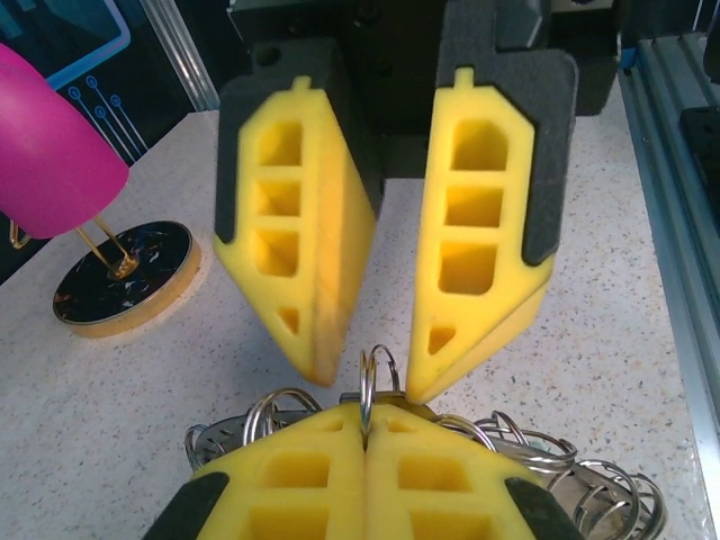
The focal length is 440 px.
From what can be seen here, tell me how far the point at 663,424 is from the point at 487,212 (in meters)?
0.24

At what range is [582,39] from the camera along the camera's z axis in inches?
4.23

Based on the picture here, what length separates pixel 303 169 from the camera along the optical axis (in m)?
0.09

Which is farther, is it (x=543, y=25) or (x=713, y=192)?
(x=713, y=192)

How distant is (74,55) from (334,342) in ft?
2.41

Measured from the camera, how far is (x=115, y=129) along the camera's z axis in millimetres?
690

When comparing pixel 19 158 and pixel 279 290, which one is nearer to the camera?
pixel 279 290

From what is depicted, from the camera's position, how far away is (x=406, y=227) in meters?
0.43

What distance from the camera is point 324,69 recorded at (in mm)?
97

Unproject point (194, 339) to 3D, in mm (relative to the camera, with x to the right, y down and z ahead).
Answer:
(-149, 62, 391)

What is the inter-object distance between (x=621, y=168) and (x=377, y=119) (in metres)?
0.38

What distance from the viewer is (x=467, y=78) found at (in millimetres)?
84

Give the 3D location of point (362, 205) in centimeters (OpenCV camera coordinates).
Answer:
(0.1, -1.9, 12.9)

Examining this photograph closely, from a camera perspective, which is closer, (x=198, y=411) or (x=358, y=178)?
(x=358, y=178)

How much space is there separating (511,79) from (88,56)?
2.507 feet

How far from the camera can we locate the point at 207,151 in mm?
676

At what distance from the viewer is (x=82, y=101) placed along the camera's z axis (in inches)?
25.21

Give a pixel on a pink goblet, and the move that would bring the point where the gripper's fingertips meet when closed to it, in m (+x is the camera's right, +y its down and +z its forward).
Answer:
(51, 158), offset (-0.191, -0.103, 0.173)
